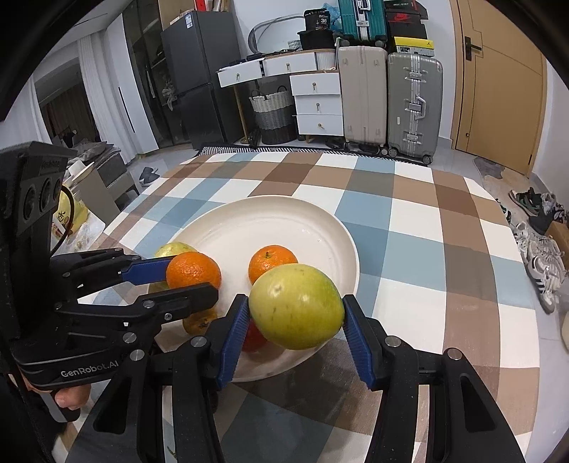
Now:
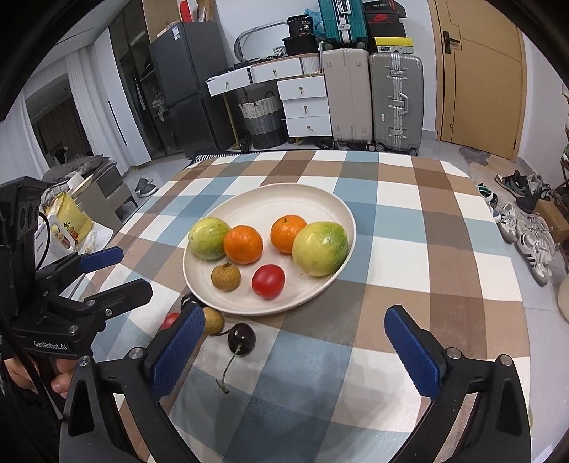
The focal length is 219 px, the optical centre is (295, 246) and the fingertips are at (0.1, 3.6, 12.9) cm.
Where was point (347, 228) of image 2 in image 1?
[347, 265]
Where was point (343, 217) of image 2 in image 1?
[344, 248]
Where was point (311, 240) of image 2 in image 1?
[279, 294]
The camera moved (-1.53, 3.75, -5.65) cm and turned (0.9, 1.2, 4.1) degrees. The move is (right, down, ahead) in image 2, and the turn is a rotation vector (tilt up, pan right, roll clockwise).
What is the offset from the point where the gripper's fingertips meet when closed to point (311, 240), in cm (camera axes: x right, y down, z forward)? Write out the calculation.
In image 1: (279, 294)
Lens distortion: small
With the camera's turn undone = (279, 294) rotated by (-0.9, -1.2, -4.1) degrees = (278, 299)
Shift in y = 299 − 240 = 59 px
Pixels from centre = 299 − 246 = 53 px
Depth = (focal length × move down − pixels from centre × move ahead) / shift = (219 × 3.75 − 53 × (-5.65)) / 59 = (821.25 − (-299.45)) / 59 = 1120.7 / 59 = 19.0 cm
Right of the camera = (x − centre x) × depth / focal length = (311 − 295) × 19.0 / 219 = 1.4 cm
Down from the camera = (y − centre y) × depth / focal length = (240 − 246) × 19.0 / 219 = -0.5 cm
Offset = (right, down, depth) − fingertips = (1.4, -0.5, 19.0) − (0.1, 3.6, 12.9) = (1.3, -4.1, 6.1) cm
Would the fingertips close on that exact spot? no
